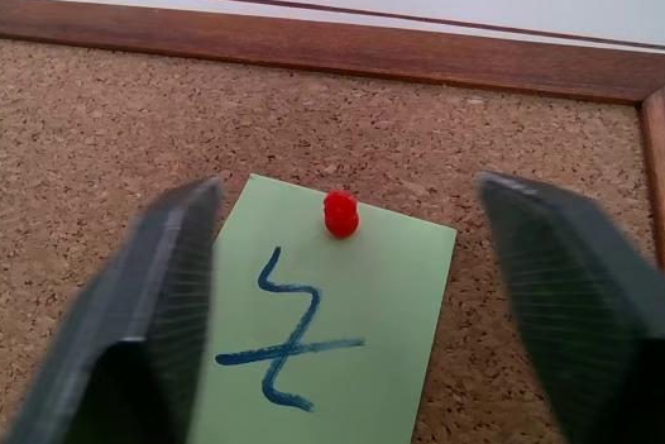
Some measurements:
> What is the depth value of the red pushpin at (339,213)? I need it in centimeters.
around 11.0 cm
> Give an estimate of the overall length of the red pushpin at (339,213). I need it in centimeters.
around 1.1 cm
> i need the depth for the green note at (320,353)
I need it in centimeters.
around 10.0 cm
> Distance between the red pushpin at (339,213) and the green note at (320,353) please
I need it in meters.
around 0.030 m
